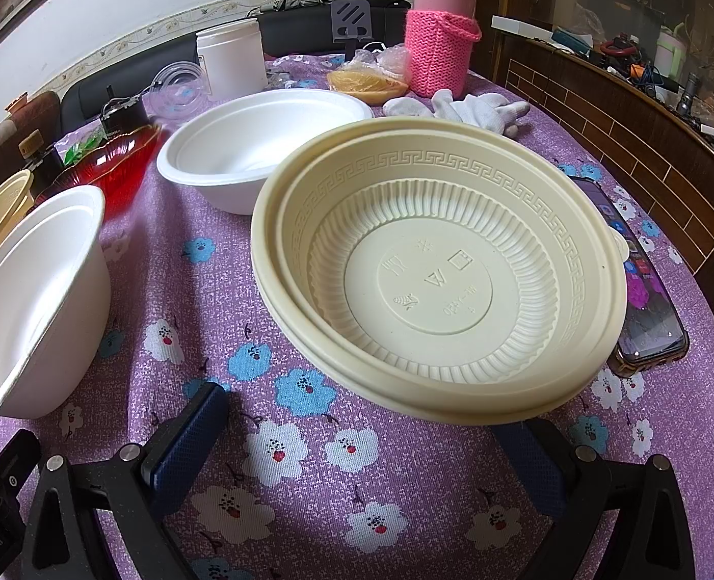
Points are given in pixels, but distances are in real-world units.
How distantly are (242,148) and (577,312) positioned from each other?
23.3 centimetres

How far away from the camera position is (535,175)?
132 mm

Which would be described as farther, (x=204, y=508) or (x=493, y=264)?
(x=493, y=264)

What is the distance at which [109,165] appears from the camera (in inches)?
9.06

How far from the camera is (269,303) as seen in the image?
87 mm

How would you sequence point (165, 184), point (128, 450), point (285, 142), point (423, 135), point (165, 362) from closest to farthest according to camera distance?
point (128, 450) < point (165, 362) < point (423, 135) < point (165, 184) < point (285, 142)

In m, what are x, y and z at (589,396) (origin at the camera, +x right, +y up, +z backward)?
(0.105, -0.048, -0.106)

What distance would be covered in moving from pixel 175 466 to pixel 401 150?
16.4 cm

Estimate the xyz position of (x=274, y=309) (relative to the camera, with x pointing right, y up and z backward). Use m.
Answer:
(-0.023, -0.005, -0.085)

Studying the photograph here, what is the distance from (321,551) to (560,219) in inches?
6.76

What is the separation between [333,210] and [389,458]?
0.108 meters

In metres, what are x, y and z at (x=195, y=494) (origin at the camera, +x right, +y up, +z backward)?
(-0.060, -0.076, -0.086)

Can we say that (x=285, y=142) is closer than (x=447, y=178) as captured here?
No

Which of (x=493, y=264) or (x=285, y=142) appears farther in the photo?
(x=285, y=142)

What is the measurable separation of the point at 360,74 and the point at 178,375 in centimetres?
32.2

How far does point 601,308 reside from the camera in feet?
0.284

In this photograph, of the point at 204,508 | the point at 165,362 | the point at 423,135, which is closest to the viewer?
the point at 204,508

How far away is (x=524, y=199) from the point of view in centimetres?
14.2

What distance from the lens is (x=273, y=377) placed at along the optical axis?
118mm

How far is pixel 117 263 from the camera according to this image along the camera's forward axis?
0.506 ft

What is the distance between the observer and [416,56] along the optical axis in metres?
0.273

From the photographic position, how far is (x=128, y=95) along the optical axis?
90.7 cm

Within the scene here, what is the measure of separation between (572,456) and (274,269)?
10.3cm
